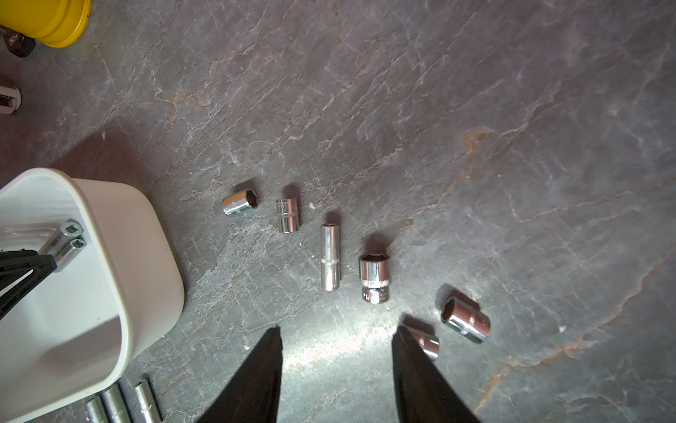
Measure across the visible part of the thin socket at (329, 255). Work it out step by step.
Actual size ≈ 4.9 cm
Edge pixels: (329, 223), (330, 290)
Size in the image = √((330 - 329)² + (290 - 223)²) = 67 px
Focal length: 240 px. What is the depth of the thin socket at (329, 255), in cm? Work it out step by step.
Depth = focal length × actual size / size in the image = 240 × 4.9 / 67 = 17.6 cm
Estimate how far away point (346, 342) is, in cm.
19.9
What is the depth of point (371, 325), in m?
0.19
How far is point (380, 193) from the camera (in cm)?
18.6
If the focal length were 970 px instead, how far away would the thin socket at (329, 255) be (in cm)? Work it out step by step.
Depth = focal length × actual size / size in the image = 970 × 4.9 / 67 = 70.9 cm
